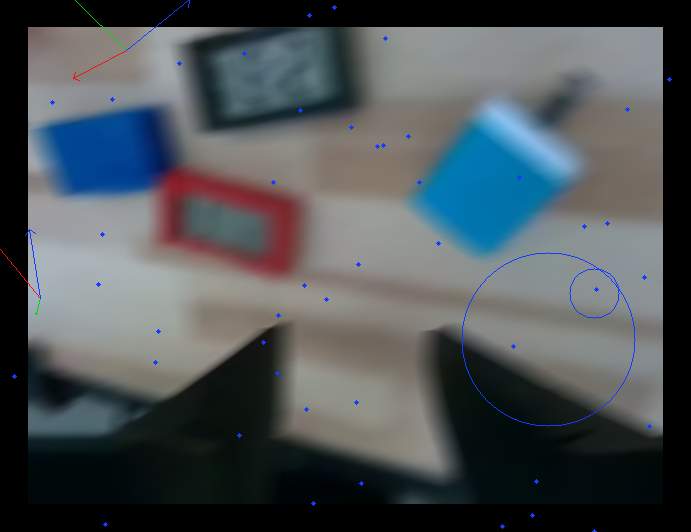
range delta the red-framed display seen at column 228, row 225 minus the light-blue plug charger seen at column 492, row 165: 57 millimetres
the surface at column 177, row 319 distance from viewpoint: 241 millimetres
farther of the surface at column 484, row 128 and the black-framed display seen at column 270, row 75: the black-framed display seen at column 270, row 75
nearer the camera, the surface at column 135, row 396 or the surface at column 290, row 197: the surface at column 290, row 197
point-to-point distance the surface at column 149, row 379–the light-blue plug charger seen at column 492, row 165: 236 millimetres
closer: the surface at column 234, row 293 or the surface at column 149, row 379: the surface at column 234, row 293
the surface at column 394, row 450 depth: 229 millimetres
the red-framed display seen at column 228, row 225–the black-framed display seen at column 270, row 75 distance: 64 millimetres
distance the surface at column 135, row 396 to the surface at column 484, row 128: 264 millimetres
